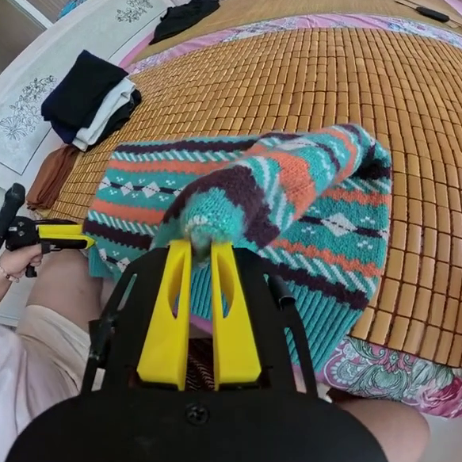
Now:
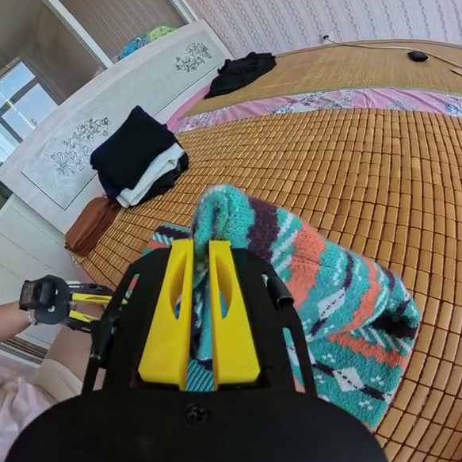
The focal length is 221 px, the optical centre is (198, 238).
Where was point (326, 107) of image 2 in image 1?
[272, 31]
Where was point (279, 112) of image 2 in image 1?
[226, 41]
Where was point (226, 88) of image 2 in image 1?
[170, 31]
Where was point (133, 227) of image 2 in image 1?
[94, 165]
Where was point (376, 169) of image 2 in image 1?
[322, 68]
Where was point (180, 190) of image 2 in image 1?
[136, 120]
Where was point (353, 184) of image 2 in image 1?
[303, 80]
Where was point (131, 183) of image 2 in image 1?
[87, 121]
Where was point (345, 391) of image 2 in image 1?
[339, 236]
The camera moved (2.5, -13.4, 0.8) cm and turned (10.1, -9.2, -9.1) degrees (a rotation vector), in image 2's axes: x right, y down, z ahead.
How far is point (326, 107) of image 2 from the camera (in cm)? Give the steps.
Same point in image 1: (272, 31)
Lens distortion: too large to triangulate
Depth ≈ 63.2 cm
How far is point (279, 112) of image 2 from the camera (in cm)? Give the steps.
Same point in image 1: (226, 41)
Lens distortion: too large to triangulate
Depth ≈ 77.1 cm
